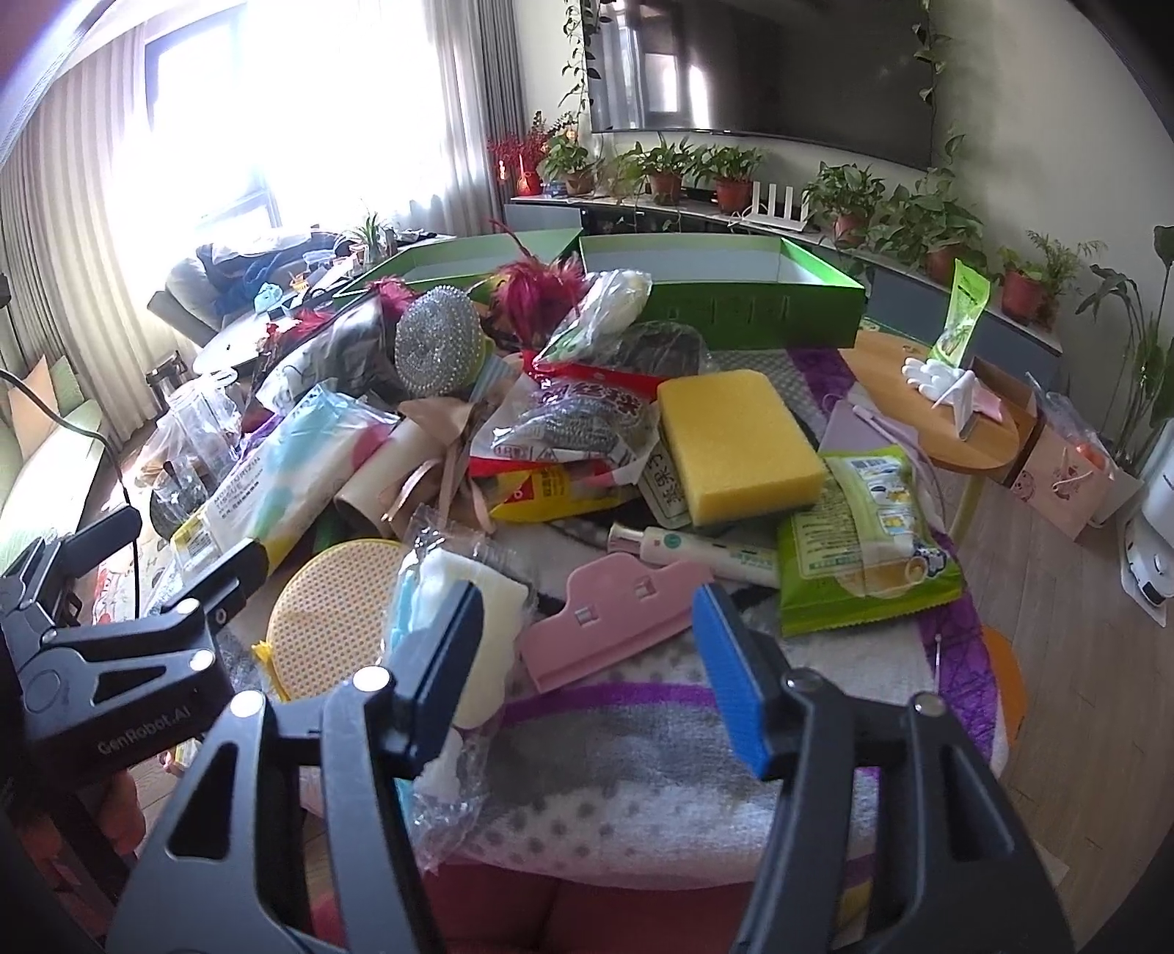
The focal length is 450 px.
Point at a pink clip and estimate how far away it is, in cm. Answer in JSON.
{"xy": [621, 607], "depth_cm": 19.8}
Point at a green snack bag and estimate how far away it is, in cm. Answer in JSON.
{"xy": [858, 558], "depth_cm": 19.0}
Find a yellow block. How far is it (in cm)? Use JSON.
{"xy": [743, 459], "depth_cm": 21.3}
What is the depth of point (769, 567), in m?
0.213
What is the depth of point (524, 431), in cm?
23.3
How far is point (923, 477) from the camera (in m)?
0.253
